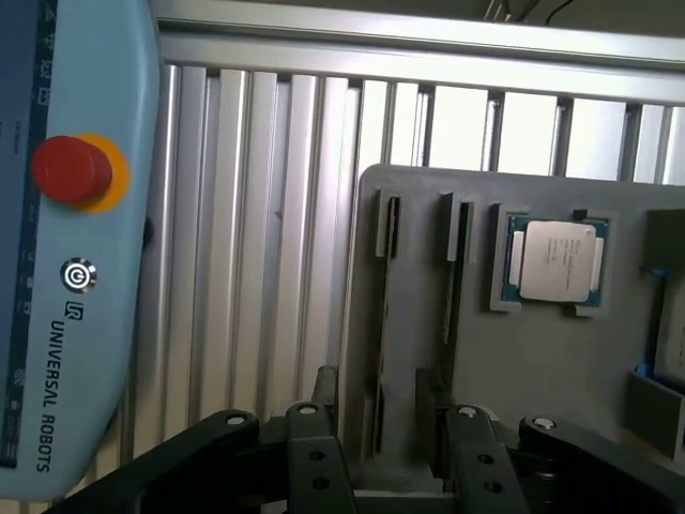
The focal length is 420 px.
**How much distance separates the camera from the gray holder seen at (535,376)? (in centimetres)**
24.0

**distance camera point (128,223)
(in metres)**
0.203

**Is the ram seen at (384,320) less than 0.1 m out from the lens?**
No

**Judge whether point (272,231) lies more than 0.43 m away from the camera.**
No

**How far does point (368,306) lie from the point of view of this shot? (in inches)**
9.5

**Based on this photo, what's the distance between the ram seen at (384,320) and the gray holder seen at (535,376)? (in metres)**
0.095

